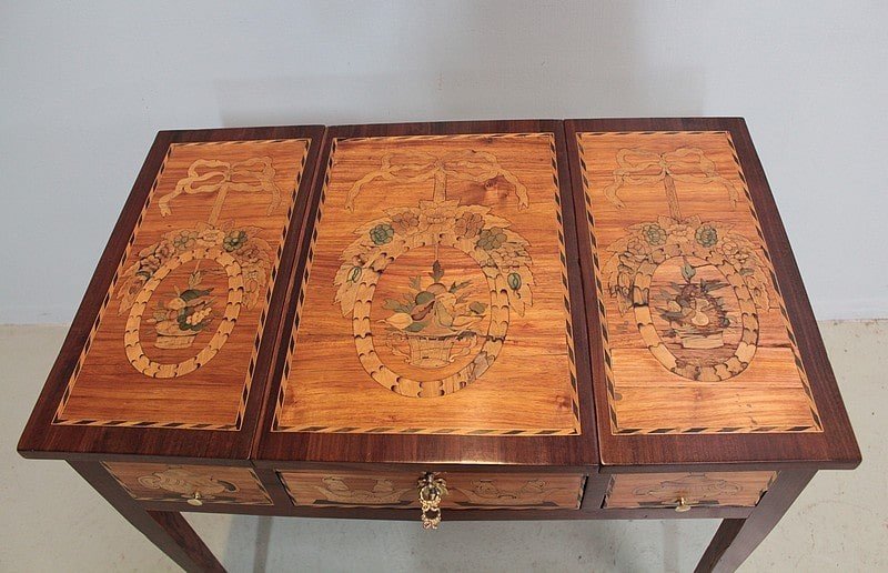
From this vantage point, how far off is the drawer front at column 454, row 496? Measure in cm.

92.2 centimeters.

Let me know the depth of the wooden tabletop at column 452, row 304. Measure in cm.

92.3 centimeters.

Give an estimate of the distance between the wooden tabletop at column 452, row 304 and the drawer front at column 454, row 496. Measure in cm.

20.0 centimeters.

